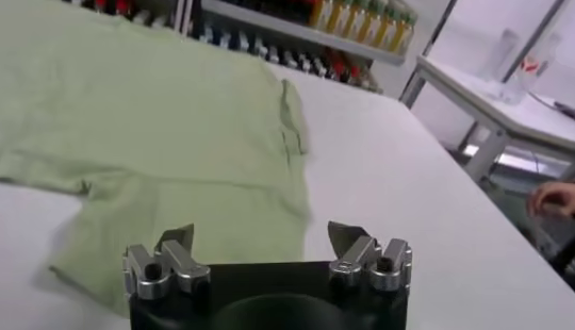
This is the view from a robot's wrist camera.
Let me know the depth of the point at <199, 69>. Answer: 525 mm
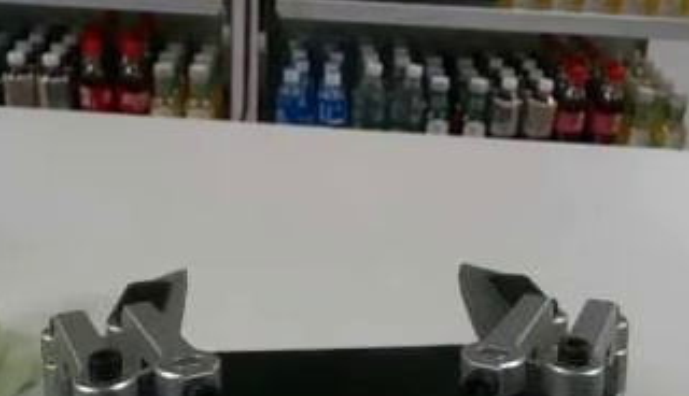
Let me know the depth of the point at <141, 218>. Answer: 445 mm
